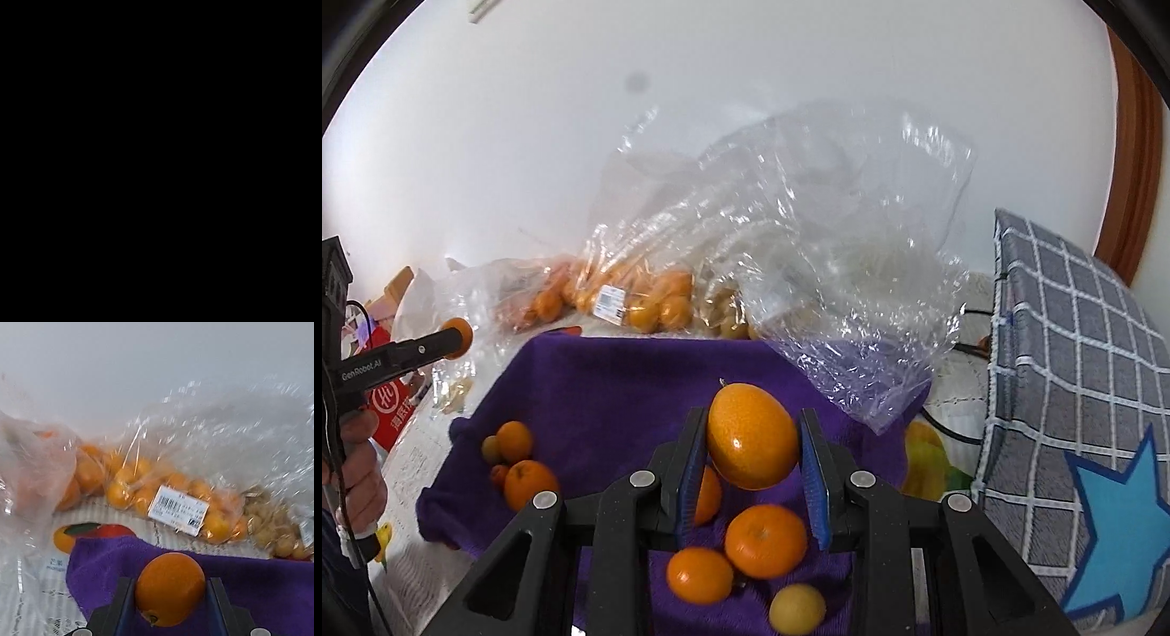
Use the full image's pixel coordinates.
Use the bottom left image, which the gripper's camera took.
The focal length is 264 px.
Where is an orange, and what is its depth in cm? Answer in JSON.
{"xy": [171, 594], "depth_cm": 10.7}
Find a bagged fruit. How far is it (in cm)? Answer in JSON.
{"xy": [174, 502], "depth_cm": 28.8}
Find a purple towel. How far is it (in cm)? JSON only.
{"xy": [277, 594], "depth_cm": 25.7}
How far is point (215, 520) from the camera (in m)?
0.285
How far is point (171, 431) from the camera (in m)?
0.296
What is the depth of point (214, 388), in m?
0.285
